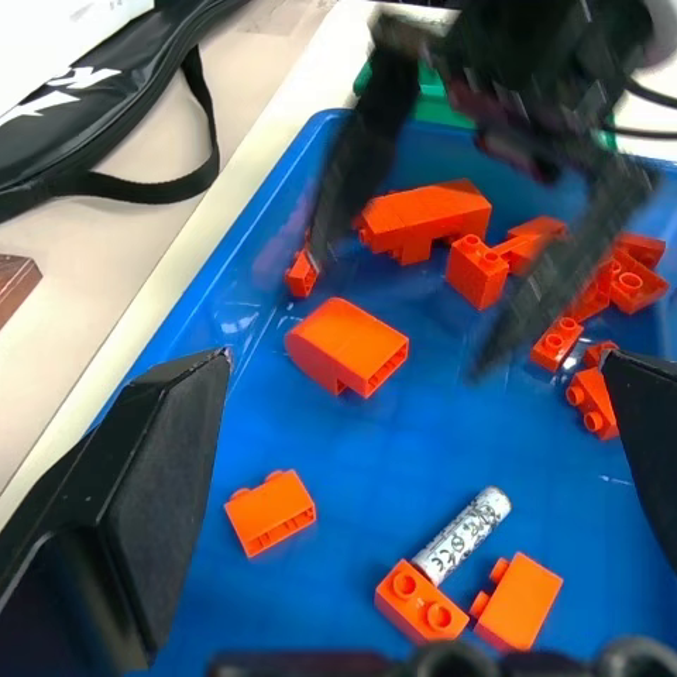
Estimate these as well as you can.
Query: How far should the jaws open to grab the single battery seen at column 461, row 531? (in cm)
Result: 1.2 centimeters
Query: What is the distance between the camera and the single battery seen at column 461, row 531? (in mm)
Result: 200 millimeters
